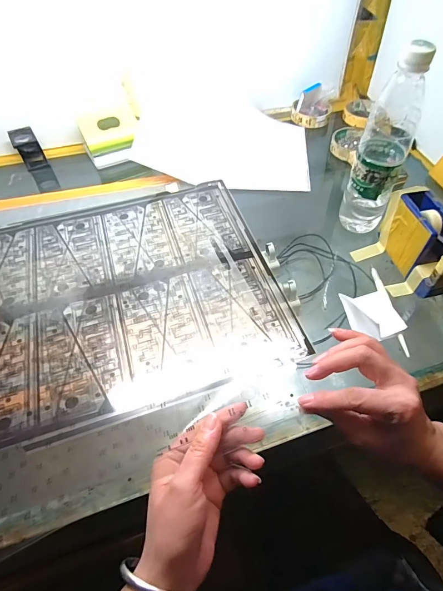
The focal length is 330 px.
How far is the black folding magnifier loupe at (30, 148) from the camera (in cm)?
59.6
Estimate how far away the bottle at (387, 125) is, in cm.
43.3
